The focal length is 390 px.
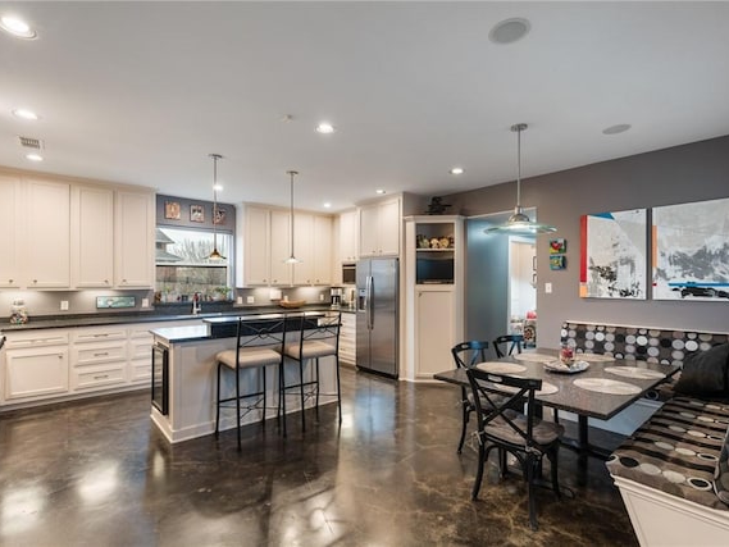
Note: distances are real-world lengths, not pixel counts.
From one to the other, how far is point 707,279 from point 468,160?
7.82 feet

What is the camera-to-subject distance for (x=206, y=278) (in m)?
6.22

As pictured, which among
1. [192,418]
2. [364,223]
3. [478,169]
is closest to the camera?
[192,418]

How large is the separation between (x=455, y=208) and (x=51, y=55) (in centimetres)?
460

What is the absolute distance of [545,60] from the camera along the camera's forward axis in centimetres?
220

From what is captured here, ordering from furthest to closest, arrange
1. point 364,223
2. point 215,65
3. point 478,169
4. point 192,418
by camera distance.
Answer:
point 364,223 → point 478,169 → point 192,418 → point 215,65

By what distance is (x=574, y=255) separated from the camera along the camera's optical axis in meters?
4.28

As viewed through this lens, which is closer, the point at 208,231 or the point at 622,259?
the point at 622,259

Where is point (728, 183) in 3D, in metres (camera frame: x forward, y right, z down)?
(3.31, 3.12, -0.77)

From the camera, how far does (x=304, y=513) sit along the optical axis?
2.38 meters

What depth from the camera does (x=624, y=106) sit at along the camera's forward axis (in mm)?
2784

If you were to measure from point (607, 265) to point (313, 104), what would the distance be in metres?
3.33

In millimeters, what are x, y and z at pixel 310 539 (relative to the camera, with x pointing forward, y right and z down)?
(2129, -296, 1468)

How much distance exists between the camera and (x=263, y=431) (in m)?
3.65

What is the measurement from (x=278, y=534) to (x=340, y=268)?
17.2 feet

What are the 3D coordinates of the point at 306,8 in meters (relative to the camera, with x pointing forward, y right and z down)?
(1.78, -0.27, -1.22)

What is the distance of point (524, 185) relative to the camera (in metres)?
4.75

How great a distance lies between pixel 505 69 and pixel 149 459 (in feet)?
12.3

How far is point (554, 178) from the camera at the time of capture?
4453mm

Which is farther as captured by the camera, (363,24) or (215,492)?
(215,492)

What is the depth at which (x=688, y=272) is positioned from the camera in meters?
3.49

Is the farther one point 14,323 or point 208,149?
point 14,323

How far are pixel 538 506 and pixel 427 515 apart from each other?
73 cm
